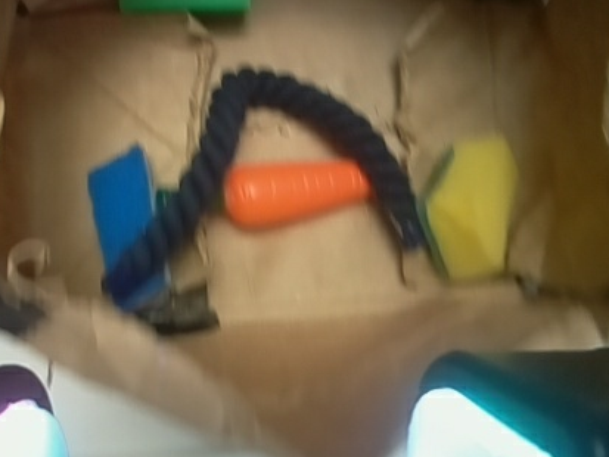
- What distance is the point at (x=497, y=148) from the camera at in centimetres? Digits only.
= 24.4
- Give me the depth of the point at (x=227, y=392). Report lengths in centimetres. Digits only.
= 12.0
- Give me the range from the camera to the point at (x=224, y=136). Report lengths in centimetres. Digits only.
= 20.6
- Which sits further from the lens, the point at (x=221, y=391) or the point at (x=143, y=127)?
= point at (x=143, y=127)
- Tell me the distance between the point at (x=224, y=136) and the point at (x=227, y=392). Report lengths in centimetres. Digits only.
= 11.8
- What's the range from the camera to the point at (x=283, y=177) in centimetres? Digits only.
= 23.1
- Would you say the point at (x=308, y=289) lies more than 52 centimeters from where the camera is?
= no
